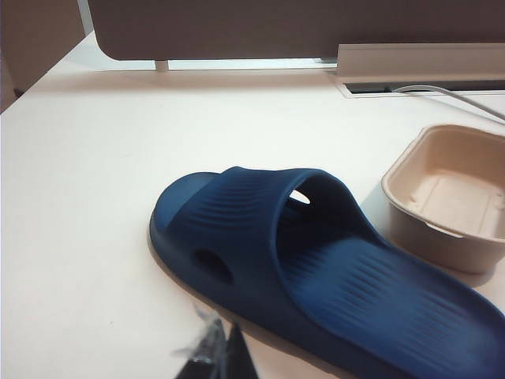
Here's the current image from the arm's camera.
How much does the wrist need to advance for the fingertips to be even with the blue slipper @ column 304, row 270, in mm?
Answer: 127
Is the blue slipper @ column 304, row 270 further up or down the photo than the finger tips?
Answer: Up.
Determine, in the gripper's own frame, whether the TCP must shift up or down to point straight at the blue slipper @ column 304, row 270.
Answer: down
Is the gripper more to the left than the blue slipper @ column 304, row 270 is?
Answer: Yes.
